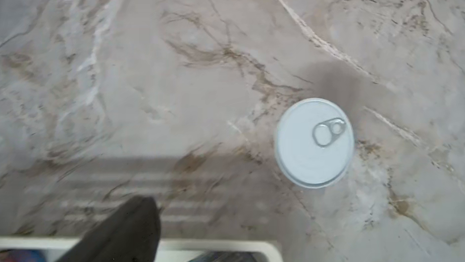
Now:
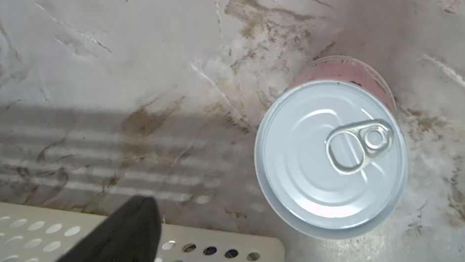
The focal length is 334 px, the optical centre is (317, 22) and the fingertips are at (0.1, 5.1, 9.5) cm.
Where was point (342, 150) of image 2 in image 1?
[321, 135]
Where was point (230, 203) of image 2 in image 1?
[244, 219]
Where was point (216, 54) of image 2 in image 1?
[244, 114]
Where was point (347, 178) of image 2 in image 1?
[323, 152]
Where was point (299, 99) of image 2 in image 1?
[297, 112]
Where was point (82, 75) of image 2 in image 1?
[153, 133]
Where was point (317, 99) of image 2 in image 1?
[307, 111]
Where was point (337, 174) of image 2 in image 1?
[319, 150]
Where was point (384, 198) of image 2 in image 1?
[342, 163]
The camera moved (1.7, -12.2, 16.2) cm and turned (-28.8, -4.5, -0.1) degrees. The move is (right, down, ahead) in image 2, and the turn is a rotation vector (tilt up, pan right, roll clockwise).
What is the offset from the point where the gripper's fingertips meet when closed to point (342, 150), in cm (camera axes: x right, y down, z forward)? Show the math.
Same point in image 1: (321, 135)
Lens distortion: small
Without the rotation = (321, 135) rotated by (28.8, 4.5, 0.1) degrees = (347, -38)
Parallax in y = -38 − 150 = -188 px
Pixels from centre = -38 − 22 = -60 px
Depth = (focal length × move down − pixels from centre × move ahead) ÷ parallax = (334 × (-12.2) − (-60) × 16.2) ÷ (-188) = (-4074.8 − (-972)) ÷ (-188) = -3102.8 ÷ (-188) = 16.5 cm
Right of the camera ≈ 1.2 cm
Down from the camera ≈ 5.9 cm
From the fingertips = (right, down, depth) − fingertips = (1.2, 5.9, 16.5) − (0.1, 5.1, 9.5) = (1.1, 0.8, 7.0) cm
Between the fingers? no
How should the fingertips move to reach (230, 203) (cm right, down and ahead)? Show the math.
Same point in image 1: (244, 219)
Lens distortion: small
Without the rotation = (244, 219) rotated by (28.8, 4.5, 0.1) degrees = (279, 31)
Parallax in y = 31 − 203 = -172 px
Pixels from centre = 31 − 22 = 9 px
Depth = (focal length × move down − pixels from centre × move ahead) ÷ parallax = (334 × (-12.2) − 9 × 16.2) ÷ (-172) = (-4074.8 − 145.8) ÷ (-172) = -4220.6 ÷ (-172) = 24.5 cm
Right of the camera ≈ -6.4 cm
Down from the camera ≈ 12.4 cm
From the fingertips = (right, down, depth) − fingertips = (-6.4, 12.4, 24.5) − (0.1, 5.1, 9.5) = (-6.5, 7.3, 15.0) cm
Between the fingers? no
